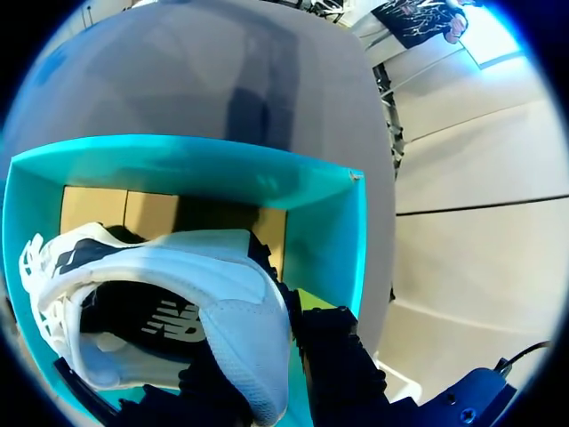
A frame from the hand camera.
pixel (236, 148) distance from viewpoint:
9.3 cm
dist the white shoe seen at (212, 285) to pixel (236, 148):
6.9 cm
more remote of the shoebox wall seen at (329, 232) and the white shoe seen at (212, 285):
the shoebox wall
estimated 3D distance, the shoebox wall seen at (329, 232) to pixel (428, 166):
135.5 cm
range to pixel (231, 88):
23.5 cm
